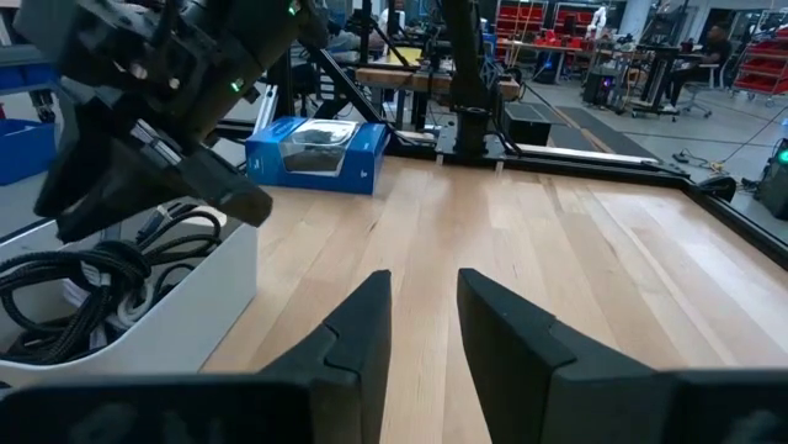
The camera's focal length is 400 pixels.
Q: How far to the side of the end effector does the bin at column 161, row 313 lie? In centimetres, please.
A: Best guess: 13.8 cm to the left.
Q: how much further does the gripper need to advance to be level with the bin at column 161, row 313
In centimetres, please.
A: Still 9.1 cm.
